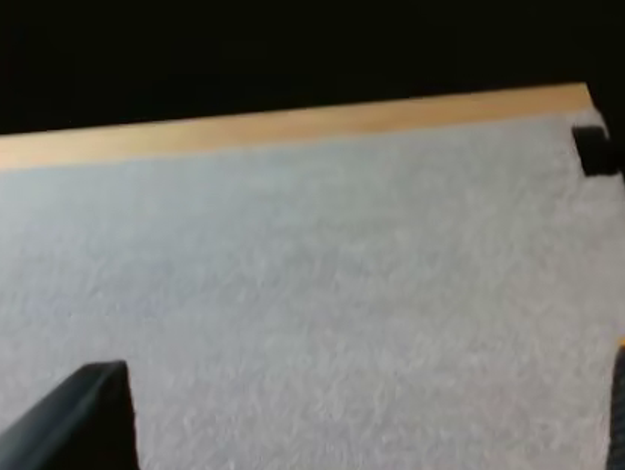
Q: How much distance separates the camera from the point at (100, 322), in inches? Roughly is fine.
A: 26
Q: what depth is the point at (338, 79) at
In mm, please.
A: 1305
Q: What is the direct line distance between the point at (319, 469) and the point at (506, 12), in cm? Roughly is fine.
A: 87
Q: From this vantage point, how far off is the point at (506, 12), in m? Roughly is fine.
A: 1.25
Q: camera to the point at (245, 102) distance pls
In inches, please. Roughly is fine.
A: 53
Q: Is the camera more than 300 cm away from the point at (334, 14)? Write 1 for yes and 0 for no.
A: 0
